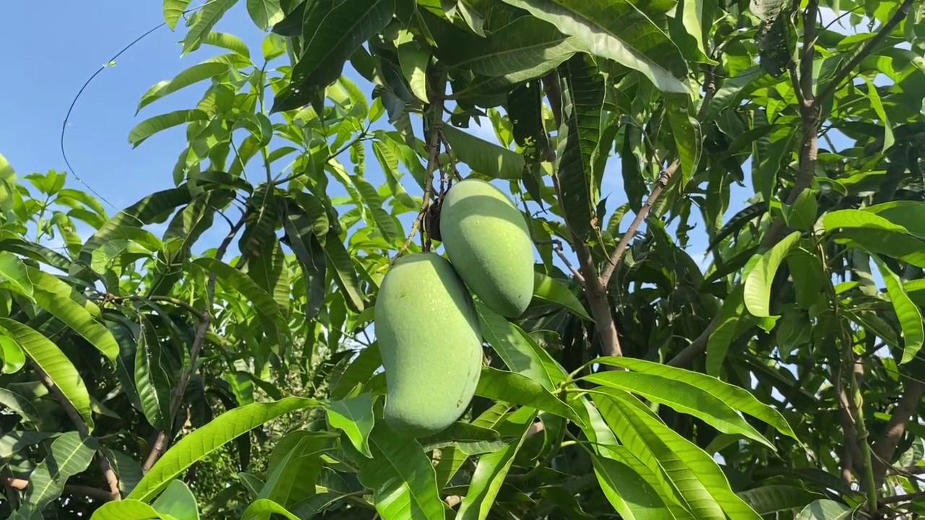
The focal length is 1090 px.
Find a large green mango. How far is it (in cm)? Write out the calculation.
Pixel: (426, 345)
Endpoints: (423, 253), (430, 434)
Size in the image = √((430 - 423)² + (434 - 253)²) = 181 px
Actual size ≈ 13.5 cm
Depth = focal length · actual size / size in the image = 1090 · 13.5 / 181 = 81.3 cm
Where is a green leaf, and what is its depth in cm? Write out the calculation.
Pixel: (709, 386)
Endpoints: (597, 358), (796, 434)
Size in the image = √((796 - 597)² + (434 - 358)²) = 213 px
Actual size ≈ 17.2 cm
Depth = focal length · actual size / size in the image = 1090 · 17.2 / 213 = 88.0 cm
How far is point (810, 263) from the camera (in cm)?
118.7
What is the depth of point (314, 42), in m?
0.879
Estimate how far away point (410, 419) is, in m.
0.780
